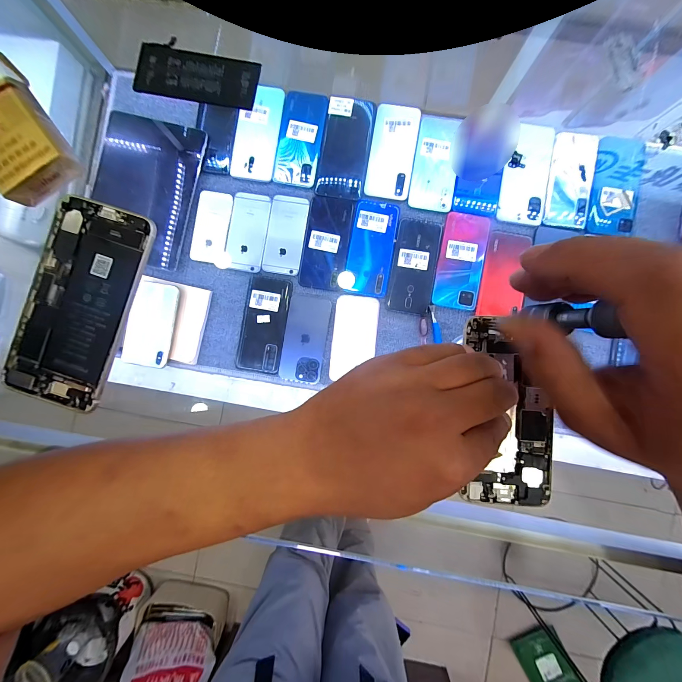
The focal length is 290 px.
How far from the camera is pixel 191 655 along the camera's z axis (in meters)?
0.947

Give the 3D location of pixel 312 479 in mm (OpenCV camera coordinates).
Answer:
(-16, 76, 157)

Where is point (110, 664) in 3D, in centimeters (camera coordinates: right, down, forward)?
(-71.7, 100.7, 89.1)

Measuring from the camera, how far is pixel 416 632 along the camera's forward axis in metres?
1.077

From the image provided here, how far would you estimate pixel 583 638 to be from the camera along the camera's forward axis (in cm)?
95.1

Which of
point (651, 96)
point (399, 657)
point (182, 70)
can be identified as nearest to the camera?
point (182, 70)

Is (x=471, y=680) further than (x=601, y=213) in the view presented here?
Yes

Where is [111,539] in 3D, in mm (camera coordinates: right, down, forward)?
(-123, 107, 154)

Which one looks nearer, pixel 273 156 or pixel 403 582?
pixel 273 156

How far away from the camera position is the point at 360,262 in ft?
1.602

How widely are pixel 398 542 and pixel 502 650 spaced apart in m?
0.598

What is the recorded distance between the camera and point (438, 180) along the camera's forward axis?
48.4 cm

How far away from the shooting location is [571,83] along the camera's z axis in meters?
1.221

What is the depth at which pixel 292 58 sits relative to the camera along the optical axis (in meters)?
0.496

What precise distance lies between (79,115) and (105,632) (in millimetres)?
1388

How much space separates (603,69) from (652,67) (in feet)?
0.498

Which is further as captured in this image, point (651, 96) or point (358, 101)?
point (651, 96)

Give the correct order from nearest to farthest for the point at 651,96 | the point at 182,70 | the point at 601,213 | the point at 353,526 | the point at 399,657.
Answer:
the point at 182,70, the point at 601,213, the point at 399,657, the point at 353,526, the point at 651,96

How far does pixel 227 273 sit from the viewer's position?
49.8 cm

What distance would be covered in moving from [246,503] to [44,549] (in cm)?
10.5

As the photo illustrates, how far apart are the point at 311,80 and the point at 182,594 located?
1.611 m

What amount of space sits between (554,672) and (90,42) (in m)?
2.150

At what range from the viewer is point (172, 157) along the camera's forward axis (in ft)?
2.362
